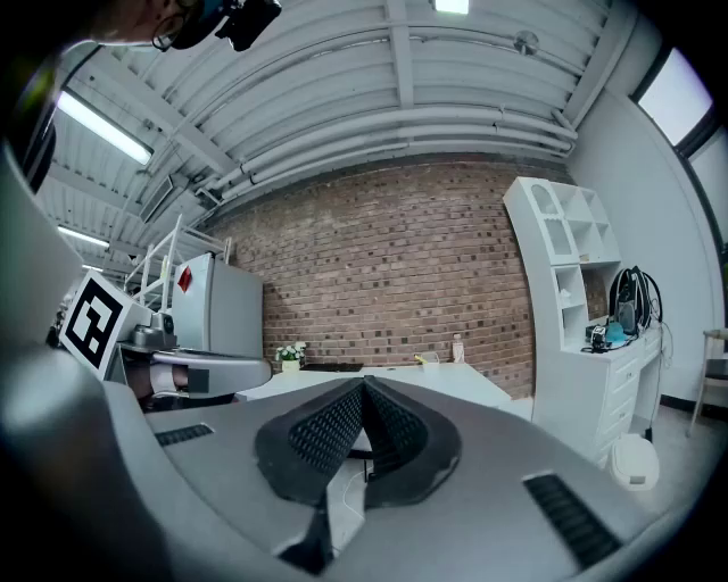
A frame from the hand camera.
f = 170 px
true distance the point at column 262, row 227 to the point at column 288, row 327 - 1.1 m
viewer distance to the point at column 370, row 272 - 1.2 m
camera range to the point at column 340, row 149 - 1.2 m
the point at column 288, row 327 camera distance - 1.3 m
camera depth of the point at column 350, row 181 - 1.4 m
